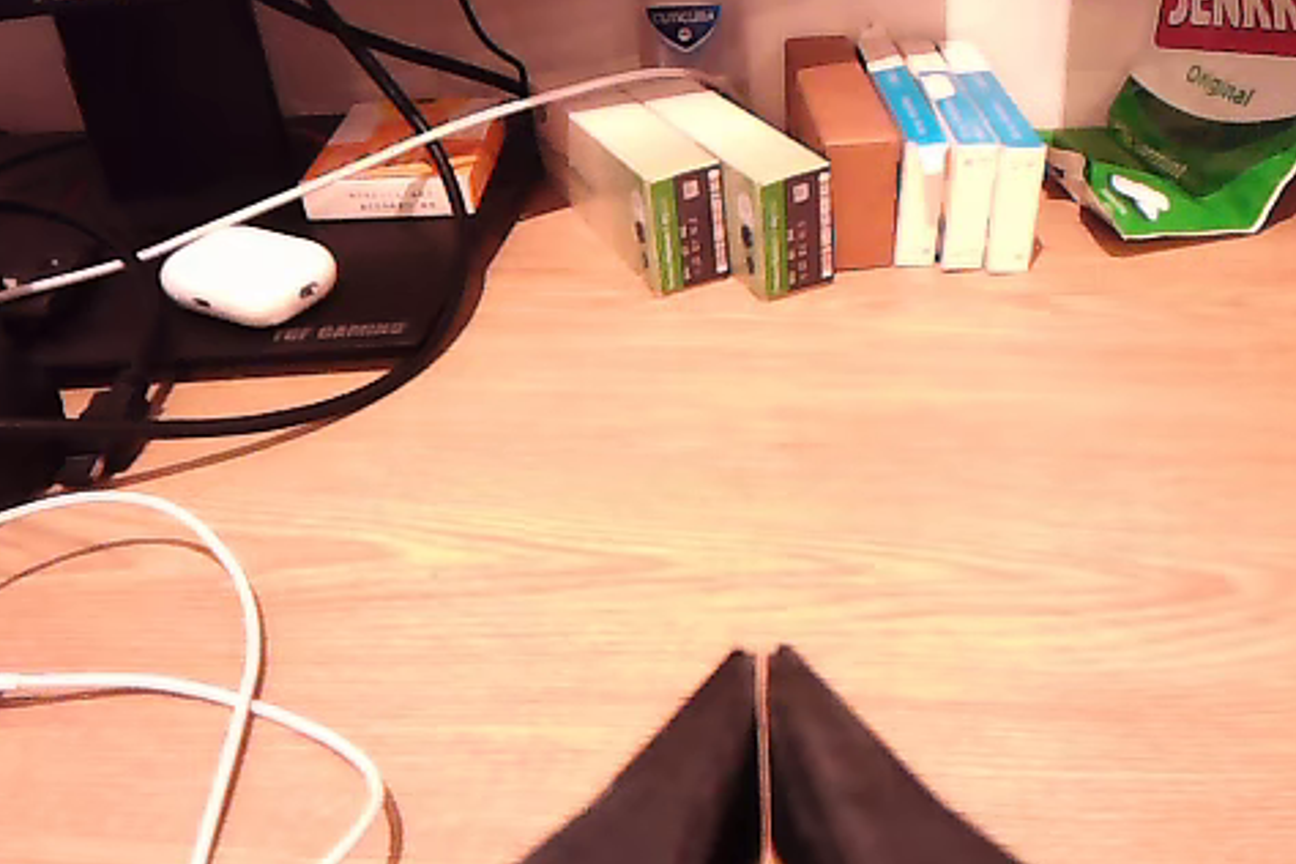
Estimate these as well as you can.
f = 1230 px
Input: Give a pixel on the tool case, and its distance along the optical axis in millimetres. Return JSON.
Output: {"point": null, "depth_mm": null}
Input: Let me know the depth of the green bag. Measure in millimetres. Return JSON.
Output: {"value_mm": 537}
